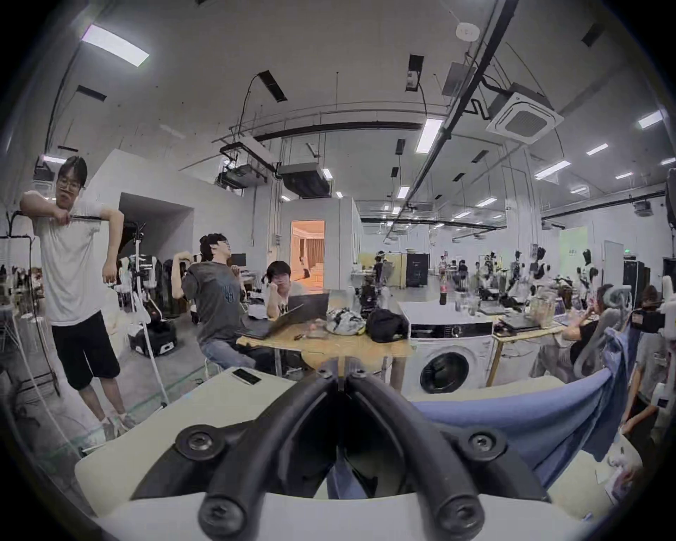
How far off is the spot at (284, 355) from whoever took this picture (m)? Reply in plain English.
Approximately 1.46 m.
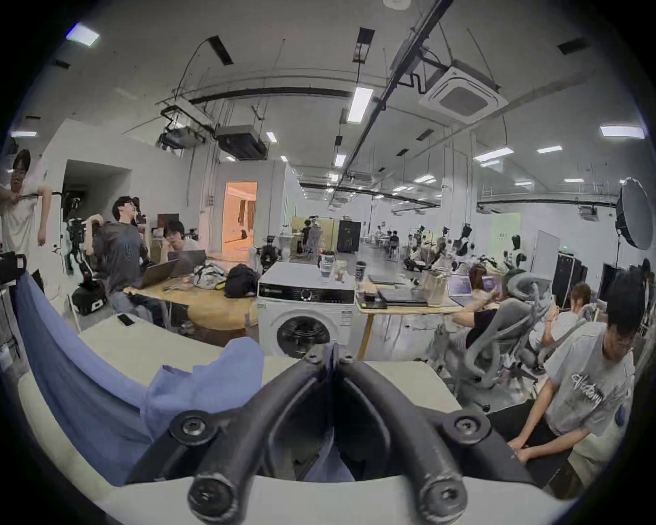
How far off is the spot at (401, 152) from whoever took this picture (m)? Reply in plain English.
Approximately 7.57 m.
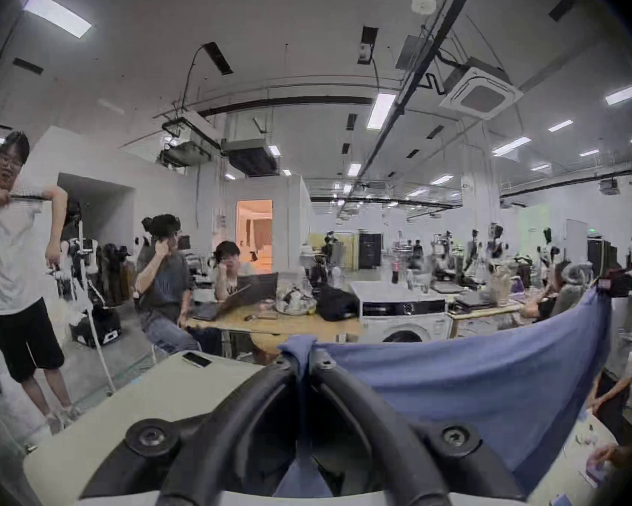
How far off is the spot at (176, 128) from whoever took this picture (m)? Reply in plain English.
Approximately 3.76 m.
